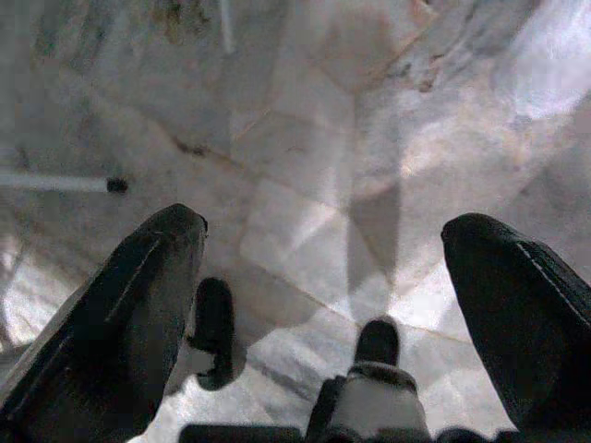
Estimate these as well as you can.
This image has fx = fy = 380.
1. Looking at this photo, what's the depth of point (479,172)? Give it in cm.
Its depth is about 61.0 centimeters.
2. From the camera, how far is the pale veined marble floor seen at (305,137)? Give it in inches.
Looks like 26.6 inches.
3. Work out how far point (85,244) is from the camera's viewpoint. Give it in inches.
Depth: 30.8 inches.
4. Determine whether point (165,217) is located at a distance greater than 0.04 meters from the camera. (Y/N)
Y
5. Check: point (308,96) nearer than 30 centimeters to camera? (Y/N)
N
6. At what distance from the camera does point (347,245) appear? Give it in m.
Estimated at 0.648 meters.
